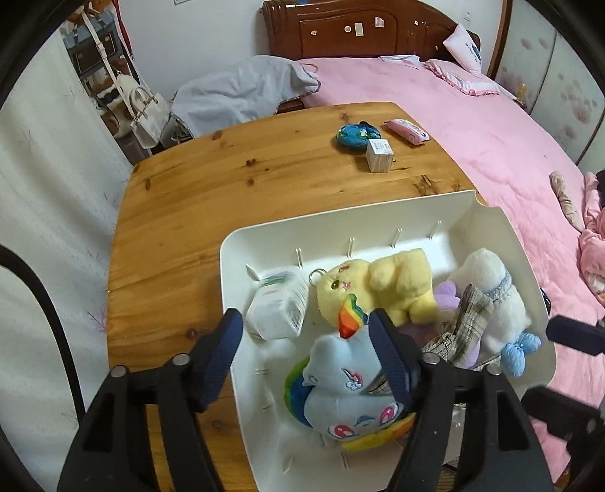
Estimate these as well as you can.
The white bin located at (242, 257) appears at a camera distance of 0.215 metres.
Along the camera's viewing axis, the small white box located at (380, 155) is 0.301 metres out.
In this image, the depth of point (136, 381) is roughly 0.061 metres.
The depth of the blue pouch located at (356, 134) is 0.330 metres.
